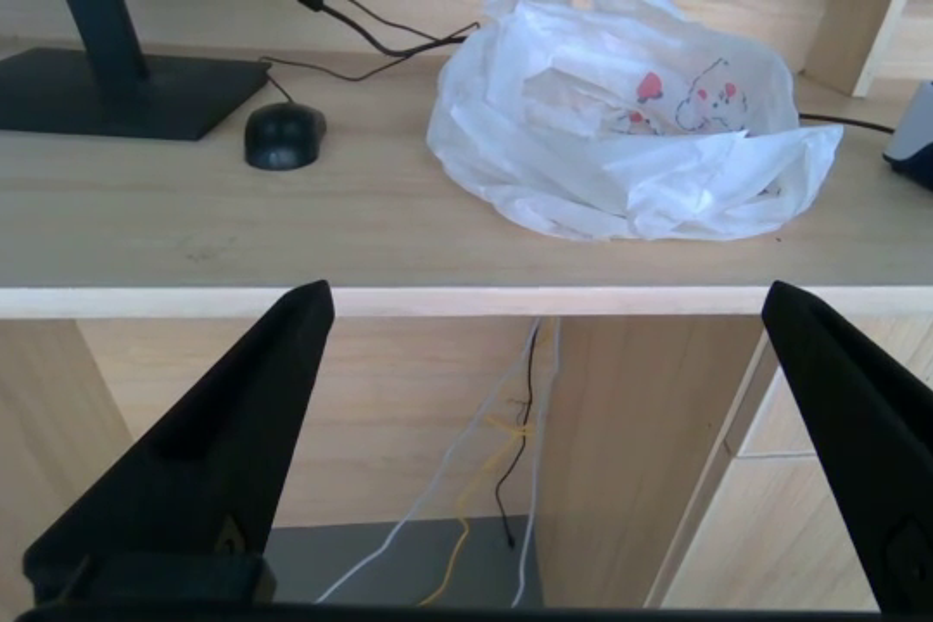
Is the black mouse sitting left or right of the bag at column 667, row 87 in the photo?
Left
If the fingers spread to 2 cm, is the black mouse narrow enough for them?
No
